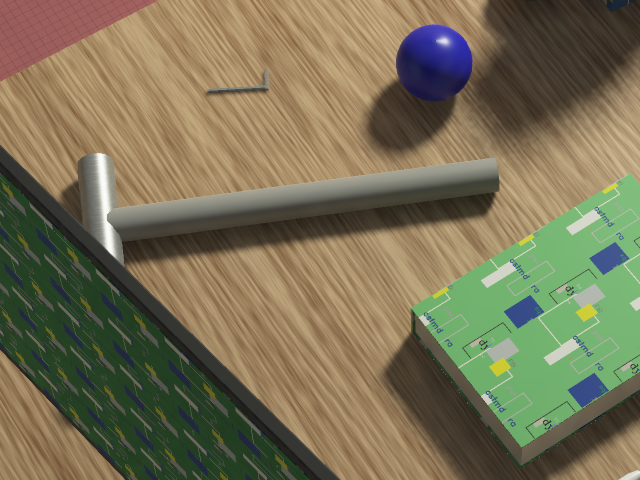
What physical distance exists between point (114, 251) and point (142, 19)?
0.219m

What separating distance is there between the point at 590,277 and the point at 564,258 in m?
0.023

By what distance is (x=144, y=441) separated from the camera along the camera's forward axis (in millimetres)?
1410

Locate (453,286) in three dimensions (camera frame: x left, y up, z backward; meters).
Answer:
(-0.093, -0.032, -1.684)

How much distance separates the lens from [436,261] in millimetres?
1736

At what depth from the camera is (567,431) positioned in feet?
5.431

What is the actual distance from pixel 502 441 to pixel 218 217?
263 millimetres

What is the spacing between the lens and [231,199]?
1.739m

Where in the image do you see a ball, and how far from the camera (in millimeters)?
(434,62), 1758 millimeters

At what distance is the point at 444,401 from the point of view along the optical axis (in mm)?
1680

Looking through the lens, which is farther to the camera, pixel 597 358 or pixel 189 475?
pixel 597 358

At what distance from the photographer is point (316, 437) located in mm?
1671

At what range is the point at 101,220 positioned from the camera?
173.4cm

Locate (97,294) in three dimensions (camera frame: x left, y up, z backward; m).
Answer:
(0.117, -0.029, -1.272)

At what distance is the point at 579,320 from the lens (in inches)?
65.63

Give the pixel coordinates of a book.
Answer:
(546, 326)

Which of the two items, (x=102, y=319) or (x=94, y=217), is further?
(x=94, y=217)

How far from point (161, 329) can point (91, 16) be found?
1.529 meters

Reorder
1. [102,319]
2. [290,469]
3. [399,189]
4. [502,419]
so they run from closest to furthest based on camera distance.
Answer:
1. [290,469]
2. [102,319]
3. [502,419]
4. [399,189]
